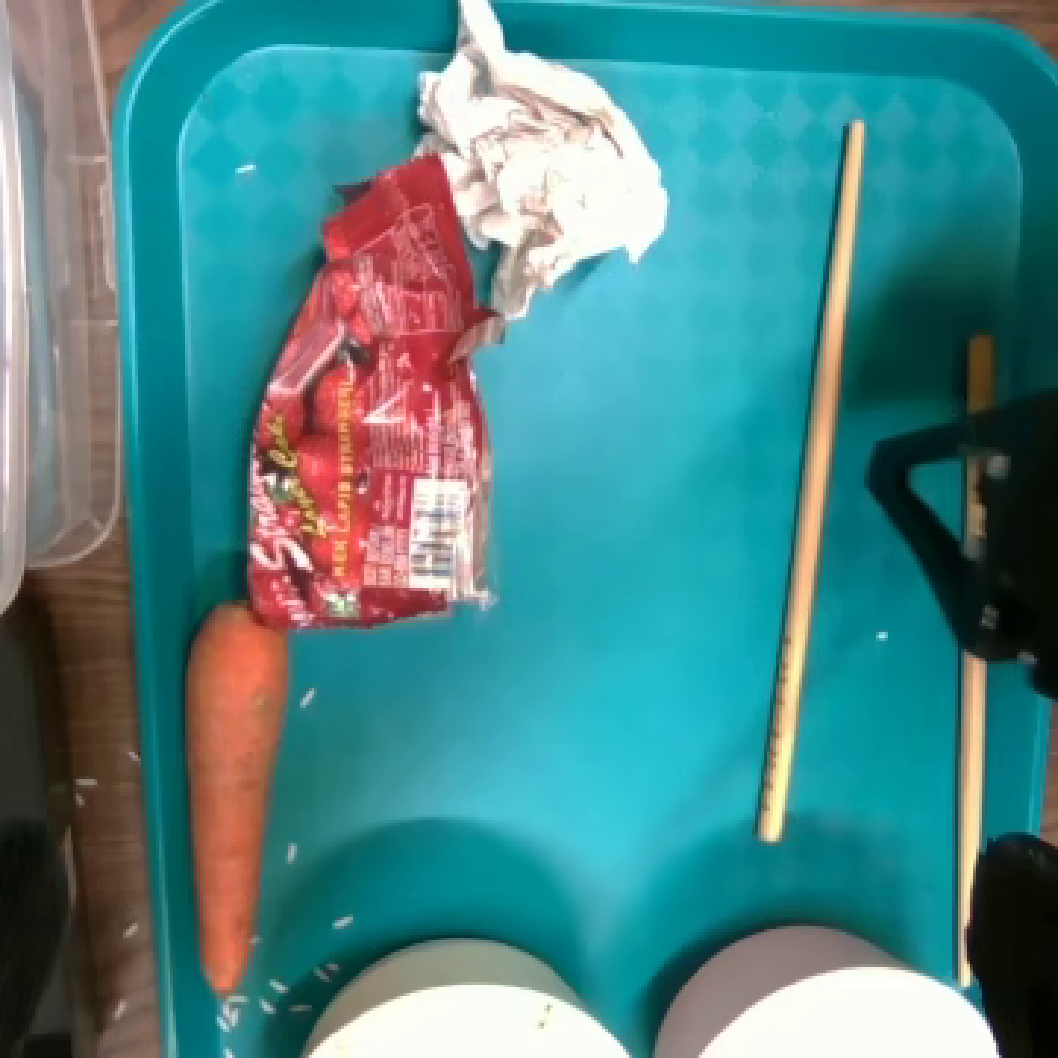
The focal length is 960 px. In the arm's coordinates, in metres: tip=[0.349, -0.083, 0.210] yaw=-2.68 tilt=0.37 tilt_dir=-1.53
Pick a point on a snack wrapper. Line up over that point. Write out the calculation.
Snack wrapper: at (371, 454)
Going straight down, the gripper lands at: (416, 566)
Offset right in the picture: about -0.013 m
Offset up in the picture: about 0.034 m
Picture right, in the arm's axes = (cos(yaw), sin(yaw)) = (cos(-2.68), sin(-2.68)) = (-0.895, -0.445)
Picture up, in the arm's axes = (-sin(yaw), cos(yaw)) = (0.445, -0.895)
Move = offset right * picture right + offset up * picture up = -0.013 * (-0.895, -0.445) + 0.034 * (0.445, -0.895) = (0.027, -0.025) m
Goal = tip + move = (0.349, -0.083) + (0.027, -0.025) = (0.376, -0.108) m
Length of the move = sqrt(0.027^2 + (-0.025)^2) = 0.037 m
Lined up before moving (within 0.02 m)? 0.037 >= 0.02, so no
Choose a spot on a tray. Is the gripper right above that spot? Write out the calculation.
Tray: at (527, 739)
Going straight down, the gripper lands at: (416, 566)
Offset right in the picture: about 0.038 m
Offset up in the picture: about -0.063 m
Picture right, in the arm's axes = (cos(yaw), sin(yaw)) = (cos(-2.68), sin(-2.68)) = (-0.895, -0.445)
Picture up, in the arm's axes = (-sin(yaw), cos(yaw)) = (0.445, -0.895)
Move = offset right * picture right + offset up * picture up = 0.038 * (-0.895, -0.445) + (-0.063) * (0.445, -0.895) = (-0.062, 0.039) m
Goal = tip + move = (0.349, -0.083) + (-0.062, 0.039) = (0.287, -0.044) m
Length of the move = sqrt((-0.062)^2 + 0.039^2) = 0.073 m
Lined up (within 0.02 m)? 0.073 >= 0.02, so no
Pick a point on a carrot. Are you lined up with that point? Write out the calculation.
Carrot: at (239, 650)
Going straight down, the gripper lands at: (416, 566)
Offset right in the picture: about -0.052 m
Offset up in the picture: about -0.023 m
Picture right, in the arm's axes = (cos(yaw), sin(yaw)) = (cos(-2.68), sin(-2.68)) = (-0.895, -0.445)
Picture up, in the arm's axes = (-sin(yaw), cos(yaw)) = (0.445, -0.895)
Move = offset right * picture right + offset up * picture up = -0.052 * (-0.895, -0.445) + (-0.023) * (0.445, -0.895) = (0.036, 0.044) m
Goal = tip + move = (0.349, -0.083) + (0.036, 0.044) = (0.385, -0.039) m
Length of the move = sqrt(0.036^2 + 0.044^2) = 0.057 m
Lined up (within 0.02 m)? 0.057 >= 0.02, so no
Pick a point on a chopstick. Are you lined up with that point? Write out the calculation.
Chopstick: at (794, 645)
Going straight down, the gripper lands at: (416, 566)
Offset right in the picture: about 0.131 m
Offset up in the picture: about -0.031 m
Picture right, in the arm's axes = (cos(yaw), sin(yaw)) = (cos(-2.68), sin(-2.68)) = (-0.895, -0.445)
Picture up, in the arm's axes = (-sin(yaw), cos(yaw)) = (0.445, -0.895)
Move = offset right * picture right + offset up * picture up = 0.131 * (-0.895, -0.445) + (-0.031) * (0.445, -0.895) = (-0.131, -0.031) m
Goal = tip + move = (0.349, -0.083) + (-0.131, -0.031) = (0.218, -0.114) m
Length of the move = sqrt((-0.131)^2 + (-0.031)^2) = 0.135 m
Lined up (within 0.02 m)? 0.135 >= 0.02, so no
